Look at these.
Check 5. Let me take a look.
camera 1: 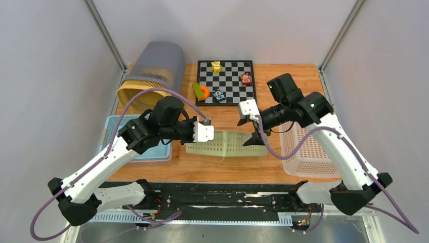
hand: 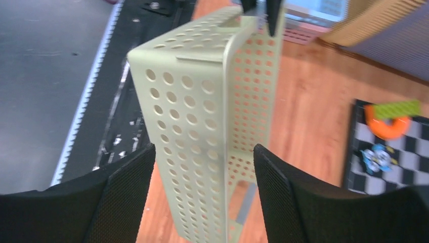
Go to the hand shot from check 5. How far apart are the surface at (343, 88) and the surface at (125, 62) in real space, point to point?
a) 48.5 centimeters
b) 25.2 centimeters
a) 48.5 centimeters

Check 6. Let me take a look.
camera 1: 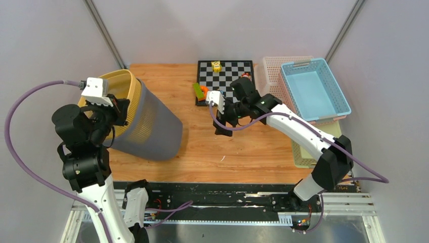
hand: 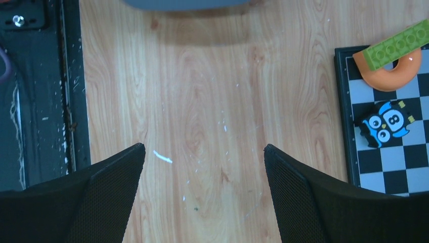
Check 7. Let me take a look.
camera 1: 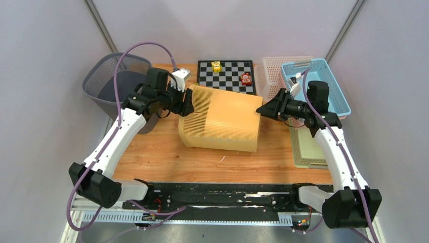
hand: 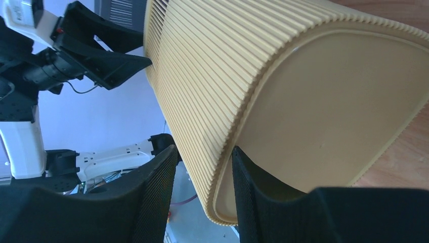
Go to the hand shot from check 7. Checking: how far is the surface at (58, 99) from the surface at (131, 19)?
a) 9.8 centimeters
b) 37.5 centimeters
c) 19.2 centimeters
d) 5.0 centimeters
b) 37.5 centimeters

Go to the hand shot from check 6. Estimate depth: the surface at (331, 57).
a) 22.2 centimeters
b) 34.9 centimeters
b) 34.9 centimeters

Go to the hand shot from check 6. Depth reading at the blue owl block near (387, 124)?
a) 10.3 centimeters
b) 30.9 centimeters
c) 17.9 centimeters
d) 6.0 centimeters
b) 30.9 centimeters

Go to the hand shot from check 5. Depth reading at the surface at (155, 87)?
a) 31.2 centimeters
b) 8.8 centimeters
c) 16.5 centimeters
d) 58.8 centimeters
c) 16.5 centimeters

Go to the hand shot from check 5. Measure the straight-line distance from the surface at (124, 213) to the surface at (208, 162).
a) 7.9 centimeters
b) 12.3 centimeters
a) 7.9 centimeters

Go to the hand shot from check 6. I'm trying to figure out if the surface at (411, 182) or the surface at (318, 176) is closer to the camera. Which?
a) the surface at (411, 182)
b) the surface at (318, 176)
b) the surface at (318, 176)

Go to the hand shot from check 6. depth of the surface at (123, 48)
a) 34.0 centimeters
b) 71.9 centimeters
a) 34.0 centimeters

